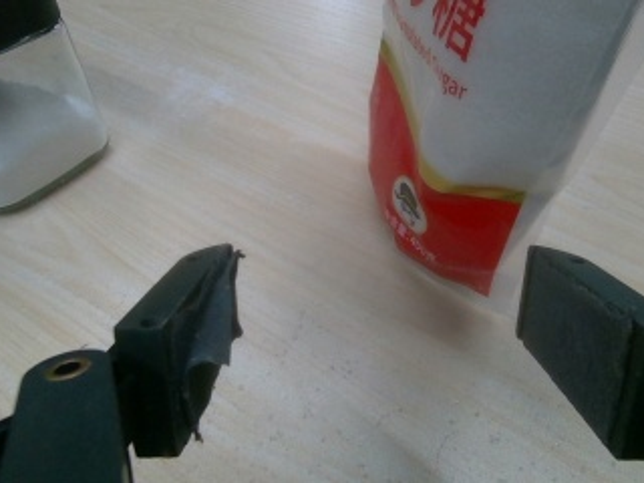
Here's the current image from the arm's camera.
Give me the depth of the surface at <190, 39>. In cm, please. Roughly 32.6 cm.
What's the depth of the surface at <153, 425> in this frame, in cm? I'd say 7.0 cm.
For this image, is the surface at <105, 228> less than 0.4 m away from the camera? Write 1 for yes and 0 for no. 1
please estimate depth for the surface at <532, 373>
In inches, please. Depth: 6.2 in.
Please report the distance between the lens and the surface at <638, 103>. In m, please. About 0.278 m.
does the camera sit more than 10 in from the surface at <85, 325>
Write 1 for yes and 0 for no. 0
